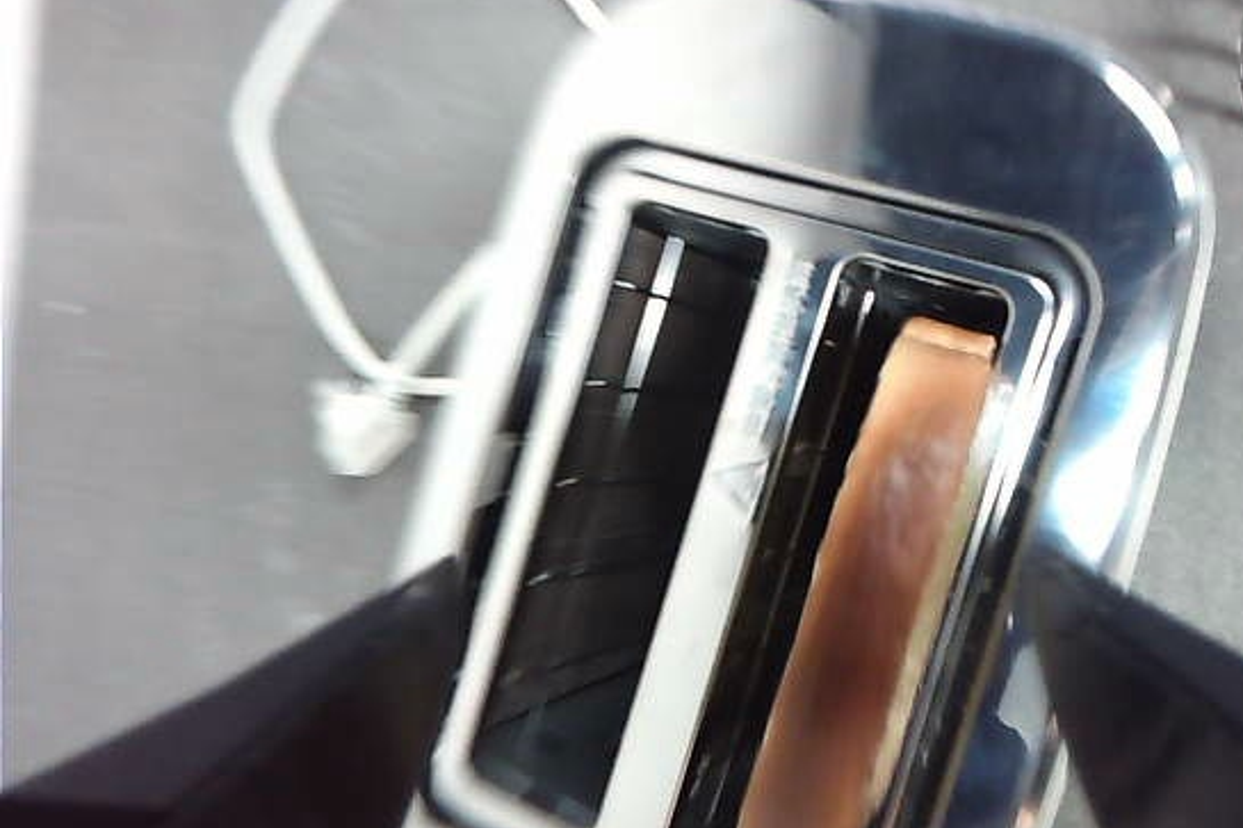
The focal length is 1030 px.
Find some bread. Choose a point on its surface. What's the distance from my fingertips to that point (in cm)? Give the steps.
Where the fingertips would meet: at (746, 584), depth: about 13.3 cm
Bread: at (895, 539), depth: about 20.5 cm
Forward = object depth - fingertip depth = 20.5 - 13.3 = 7.2 cm
Right of the fingertips: about 2.9 cm
Down from the fingertips: about 0.6 cm
Distance = sqrt(forward^2 + right^2 + down^2) = sqrt(7.2^2 + 2.9^2 + 0.6^2) = 7.8 cm
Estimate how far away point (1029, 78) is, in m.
0.208
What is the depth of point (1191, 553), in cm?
35.8
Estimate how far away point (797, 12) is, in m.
0.226
